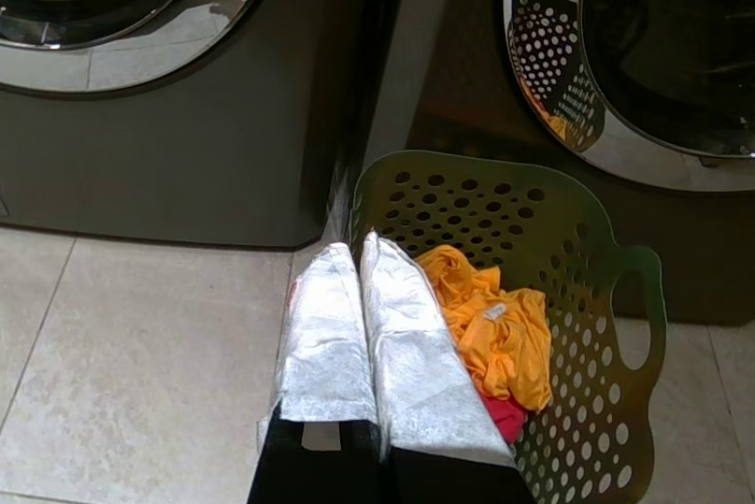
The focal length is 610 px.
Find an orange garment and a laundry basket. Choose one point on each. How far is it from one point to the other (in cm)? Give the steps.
Orange garment: pixel (494, 318), depth ≈ 70.4 cm
Laundry basket: pixel (515, 213), depth ≈ 73.0 cm
Difference across the image ≈ 13.0 cm
Depth difference = 73.0 − 70.4 = 2.6 cm
Distance = √(difference across the image² + depth difference²) = √(13.0² + 2.6²) = 13.3 cm
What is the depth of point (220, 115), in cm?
72.0
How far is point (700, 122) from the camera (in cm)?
63.5
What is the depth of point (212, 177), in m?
0.809
